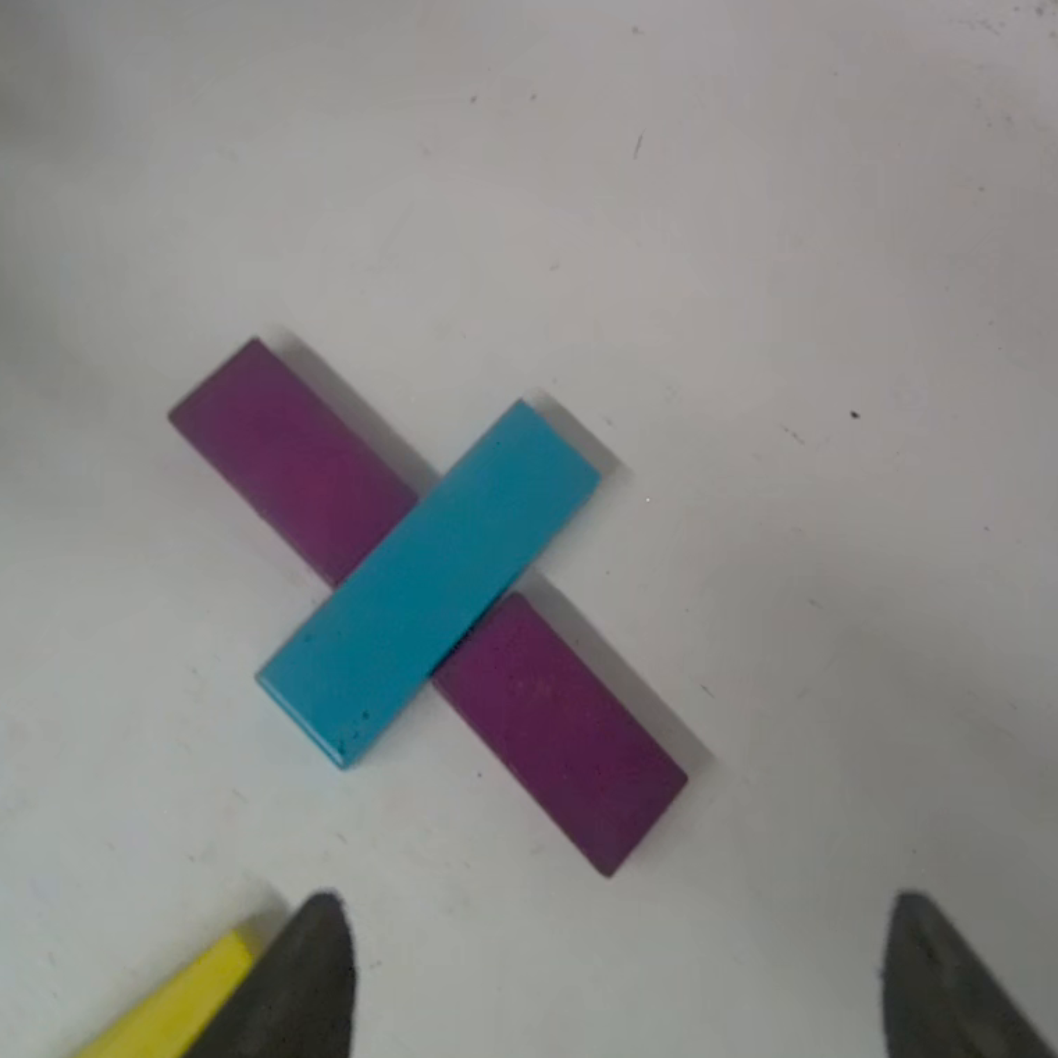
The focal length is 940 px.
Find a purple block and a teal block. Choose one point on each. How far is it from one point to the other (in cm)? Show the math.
Purple block: pixel (291, 451), depth ≈ 23.6 cm
Teal block: pixel (430, 583), depth ≈ 22.9 cm
Gap in the image plane ≈ 4.7 cm
Depth gap = 23.6 - 22.9 = 0.7 cm
Total distance = √(gap in the image plane² + depth gap²) = √(4.7² + 0.7²) = 4.8 cm
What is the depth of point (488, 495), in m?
0.24
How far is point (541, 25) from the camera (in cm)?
30.9
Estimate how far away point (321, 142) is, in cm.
28.2
